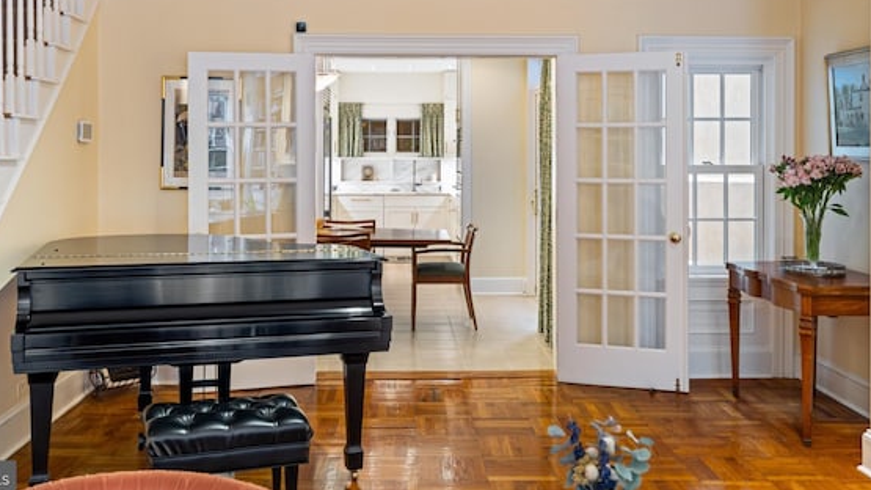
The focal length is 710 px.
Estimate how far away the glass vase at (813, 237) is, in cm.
387.3
